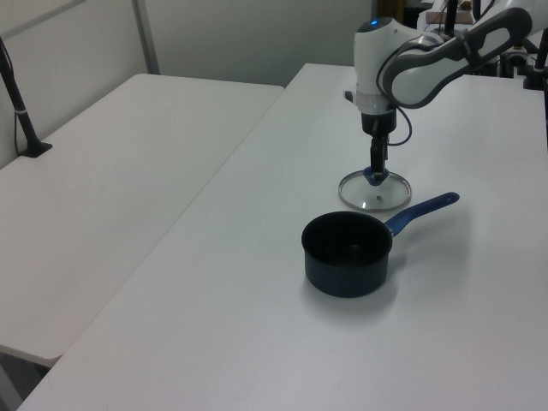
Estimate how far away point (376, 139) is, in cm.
112.6
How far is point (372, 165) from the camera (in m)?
1.129
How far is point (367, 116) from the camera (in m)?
1.110
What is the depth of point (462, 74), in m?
0.902
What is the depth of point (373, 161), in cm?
112.3
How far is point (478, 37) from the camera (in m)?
0.862
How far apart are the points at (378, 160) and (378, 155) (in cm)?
1.2
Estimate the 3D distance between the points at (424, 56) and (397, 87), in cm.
6.8
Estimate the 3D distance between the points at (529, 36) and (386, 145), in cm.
36.4
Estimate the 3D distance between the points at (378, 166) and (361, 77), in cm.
20.1
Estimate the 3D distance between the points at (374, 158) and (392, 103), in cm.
12.3
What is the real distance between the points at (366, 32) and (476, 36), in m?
0.210
